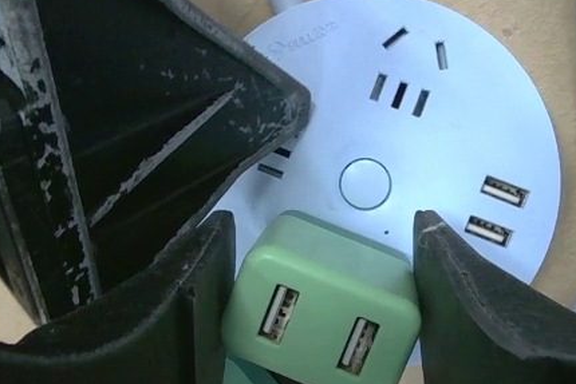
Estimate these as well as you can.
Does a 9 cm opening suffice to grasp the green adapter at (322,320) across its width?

Yes.

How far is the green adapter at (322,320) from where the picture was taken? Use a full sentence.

From where the picture was taken, the green adapter at (322,320) is about 12.0 cm away.

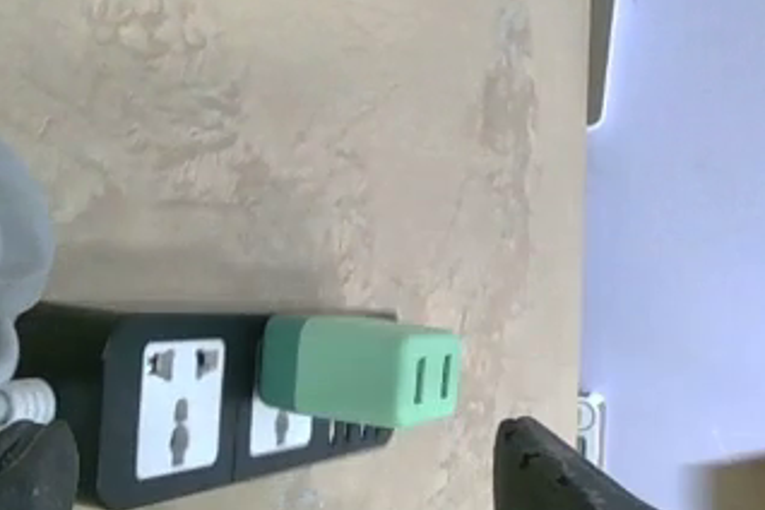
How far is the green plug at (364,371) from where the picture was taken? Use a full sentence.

From where the picture was taken, the green plug at (364,371) is about 27.7 cm away.

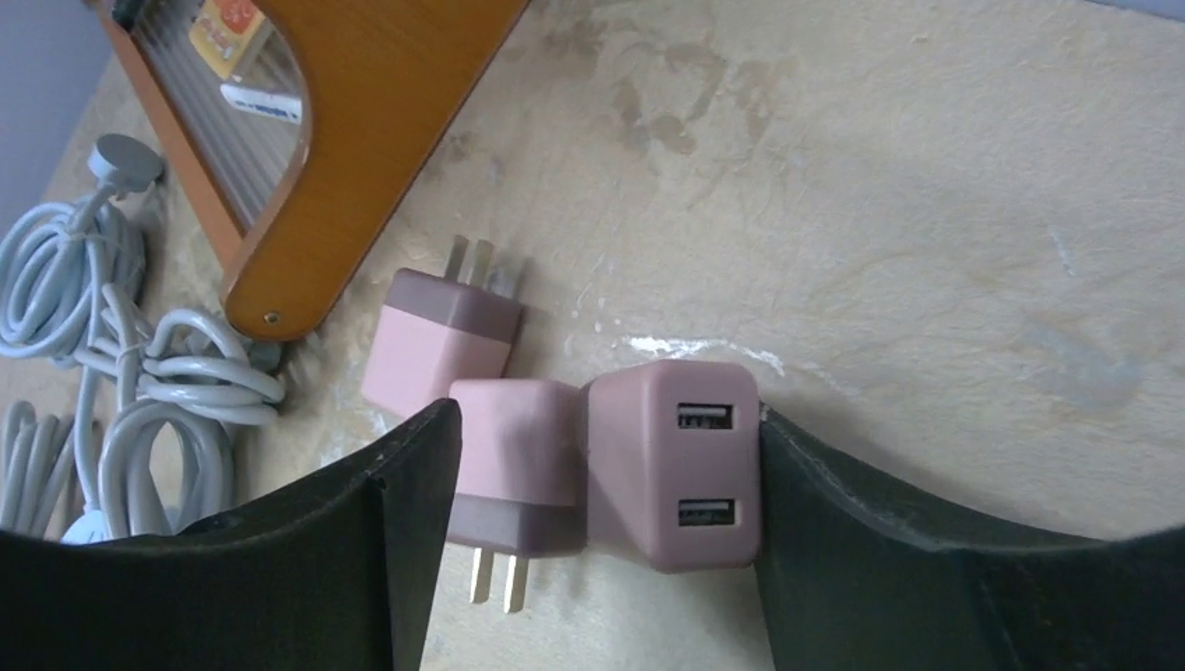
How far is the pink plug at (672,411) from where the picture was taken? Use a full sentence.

From where the picture was taken, the pink plug at (672,411) is about 12.0 cm away.

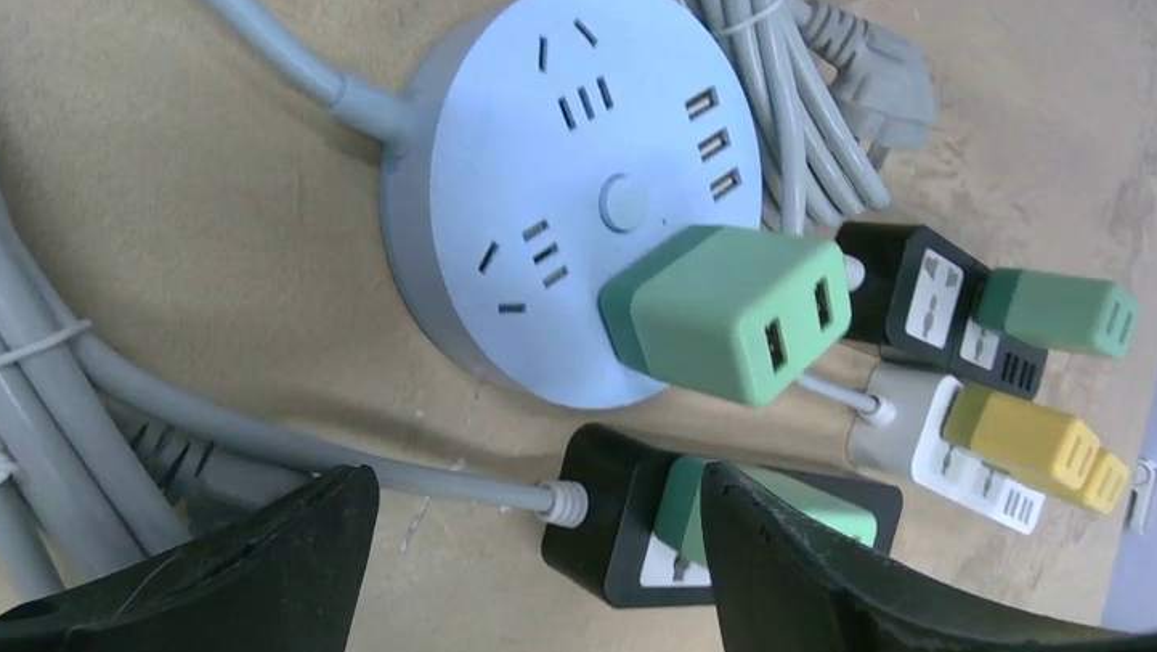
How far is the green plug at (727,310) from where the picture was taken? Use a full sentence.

From where the picture was taken, the green plug at (727,310) is about 14.5 cm away.

